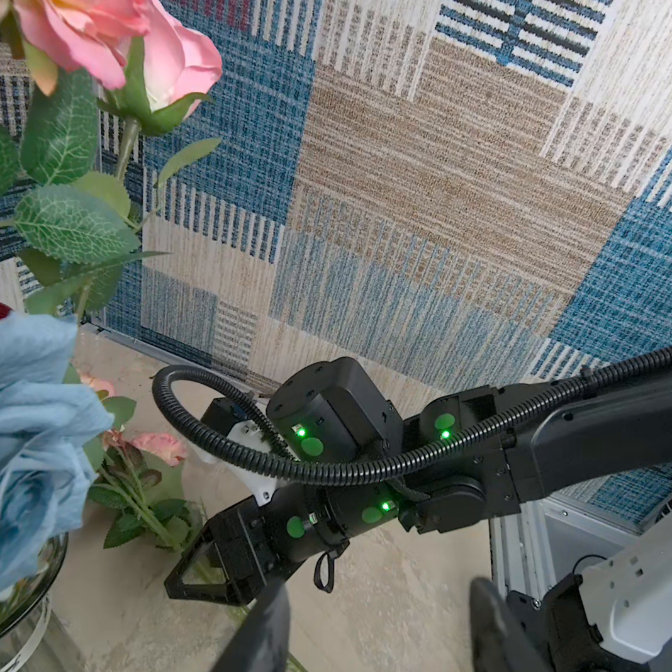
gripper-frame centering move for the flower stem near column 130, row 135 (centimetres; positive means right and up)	[-14, 9]
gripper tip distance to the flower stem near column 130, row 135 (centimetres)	26
